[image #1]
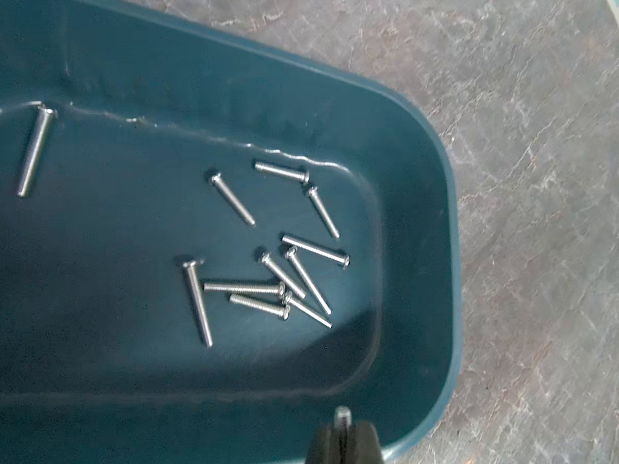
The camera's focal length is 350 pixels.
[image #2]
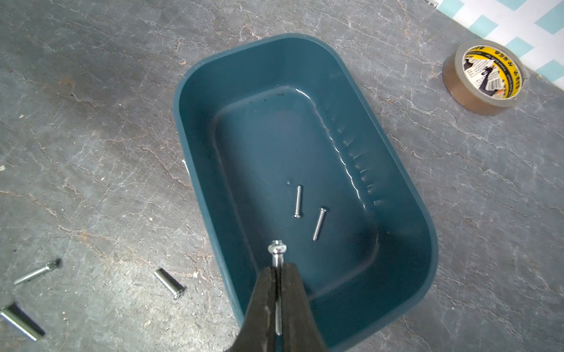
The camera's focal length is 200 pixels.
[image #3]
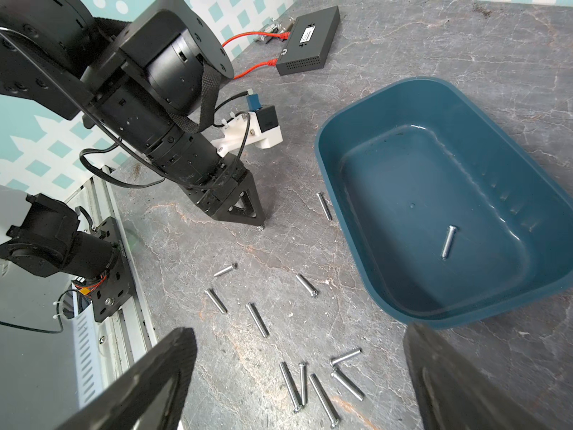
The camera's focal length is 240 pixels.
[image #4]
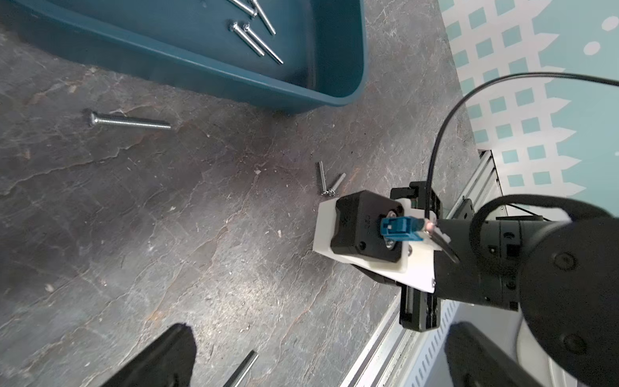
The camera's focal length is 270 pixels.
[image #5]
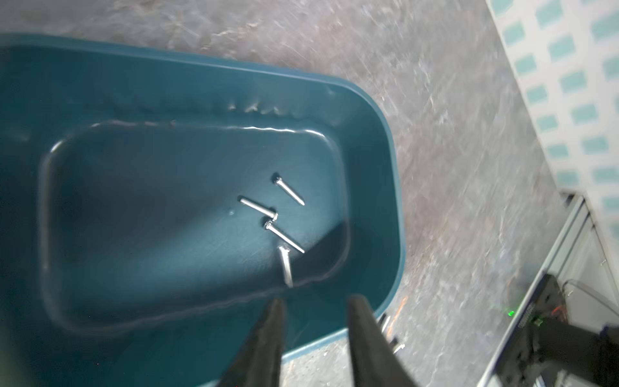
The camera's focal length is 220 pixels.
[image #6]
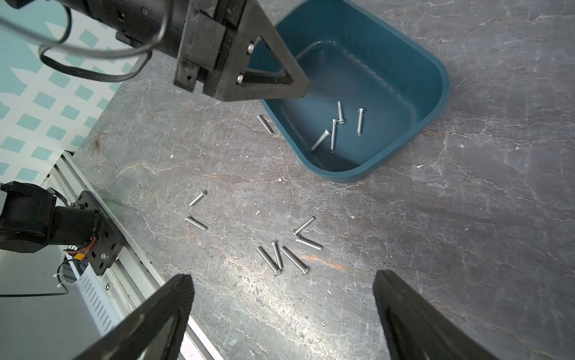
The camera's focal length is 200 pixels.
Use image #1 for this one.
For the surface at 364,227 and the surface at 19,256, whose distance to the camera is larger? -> the surface at 364,227
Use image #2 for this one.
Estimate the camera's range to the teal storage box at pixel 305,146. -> 9.4 in
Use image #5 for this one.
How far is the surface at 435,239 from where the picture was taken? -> 10.6 in
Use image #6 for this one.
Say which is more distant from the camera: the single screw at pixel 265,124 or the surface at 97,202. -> the surface at 97,202
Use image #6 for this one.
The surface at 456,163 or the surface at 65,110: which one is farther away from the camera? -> the surface at 65,110
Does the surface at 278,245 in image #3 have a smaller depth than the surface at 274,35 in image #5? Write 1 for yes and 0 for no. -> 0
